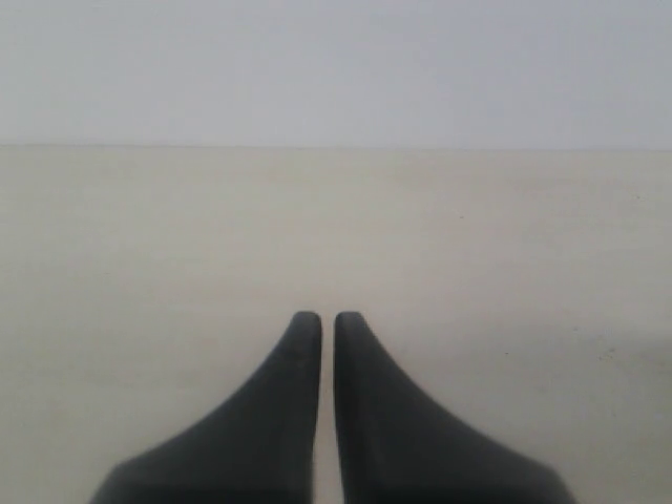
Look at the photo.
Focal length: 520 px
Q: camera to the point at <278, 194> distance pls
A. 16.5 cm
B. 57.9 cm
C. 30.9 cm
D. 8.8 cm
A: B.
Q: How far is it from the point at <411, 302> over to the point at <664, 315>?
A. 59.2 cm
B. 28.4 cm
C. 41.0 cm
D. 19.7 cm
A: D.
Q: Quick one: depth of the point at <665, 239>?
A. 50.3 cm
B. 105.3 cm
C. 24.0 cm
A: A.
